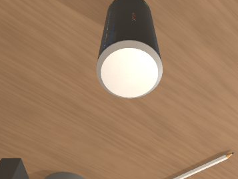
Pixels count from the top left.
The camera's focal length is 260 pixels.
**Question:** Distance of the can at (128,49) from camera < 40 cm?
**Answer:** yes

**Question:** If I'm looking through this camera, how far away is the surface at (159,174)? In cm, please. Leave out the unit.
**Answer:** 48.2

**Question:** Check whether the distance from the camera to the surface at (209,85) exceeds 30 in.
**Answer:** no

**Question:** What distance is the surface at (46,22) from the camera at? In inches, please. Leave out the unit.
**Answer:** 12.9

